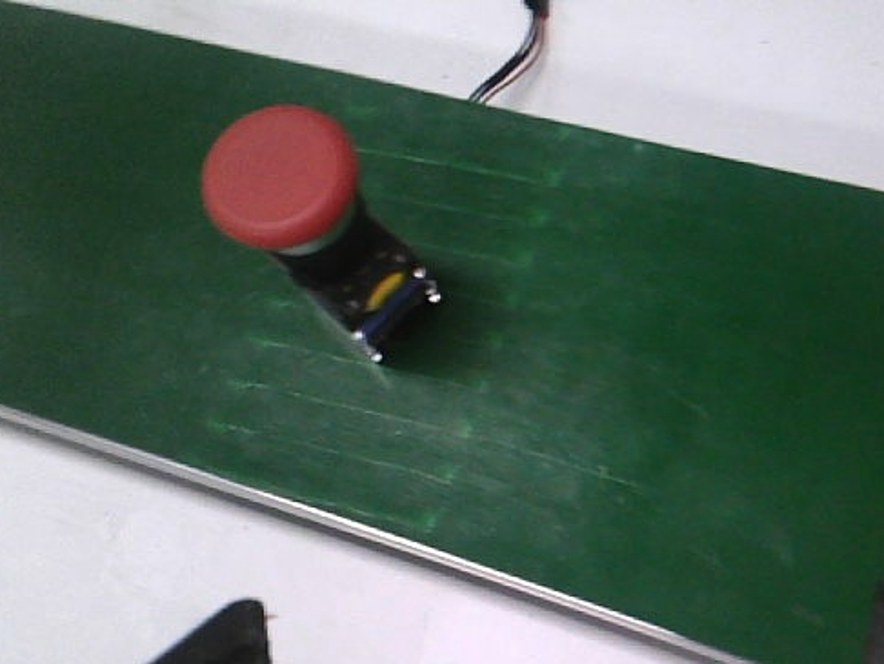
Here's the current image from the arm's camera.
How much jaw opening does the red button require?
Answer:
37 mm
